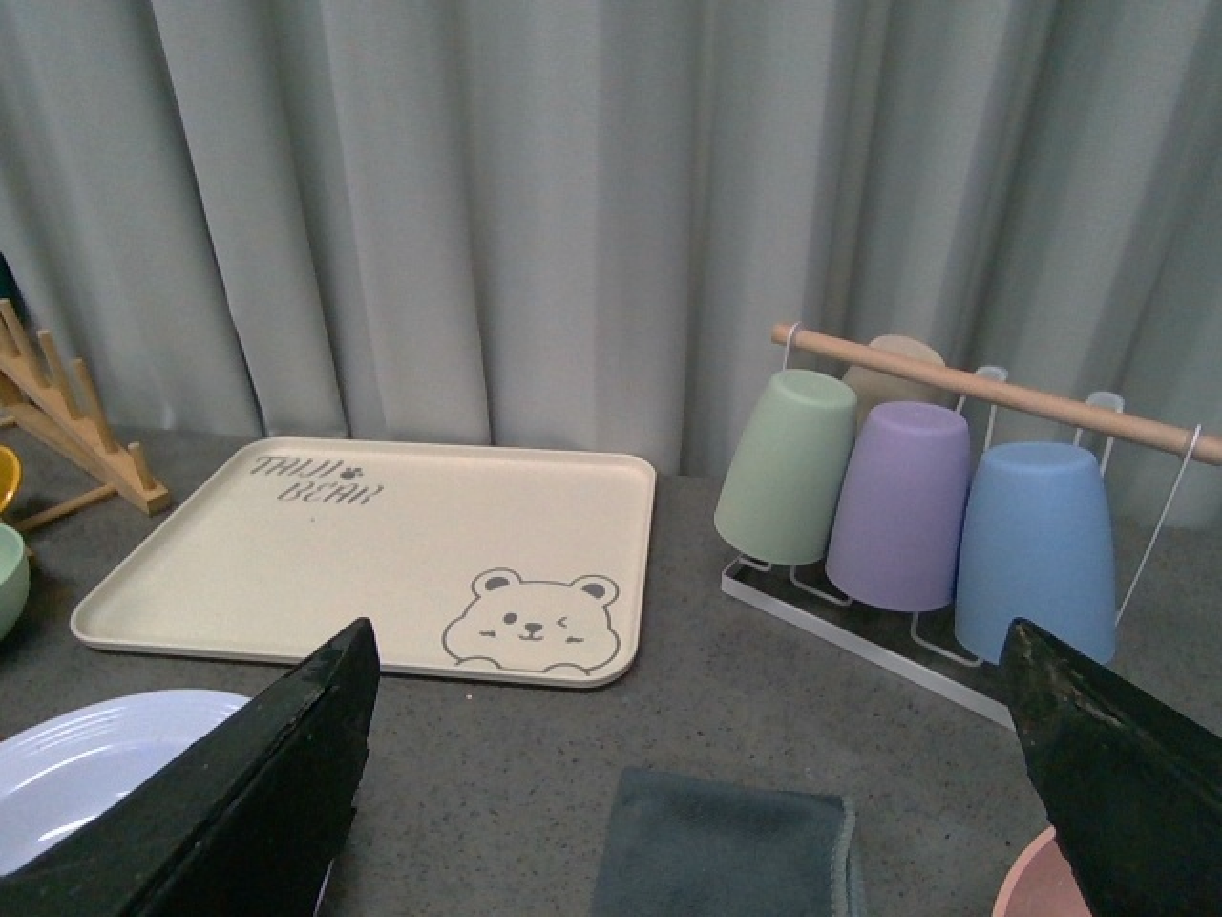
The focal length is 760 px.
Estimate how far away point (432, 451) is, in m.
0.708
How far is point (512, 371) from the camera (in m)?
0.677
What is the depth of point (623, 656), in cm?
48.4
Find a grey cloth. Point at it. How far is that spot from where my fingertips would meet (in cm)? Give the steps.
Where the fingertips would meet: at (671, 638), depth ≈ 10.0 cm
Grey cloth: at (726, 849), depth ≈ 36.0 cm
Forward = object depth − fingertip depth = 36.0 − 10.0 = 26.0 cm
Right of the fingertips ≈ 4.7 cm
Down from the fingertips ≈ 15.9 cm
Straight-line distance = √(forward² + right² + down²) = √(26.0² + 4.7² + 15.9²) = 30.8 cm
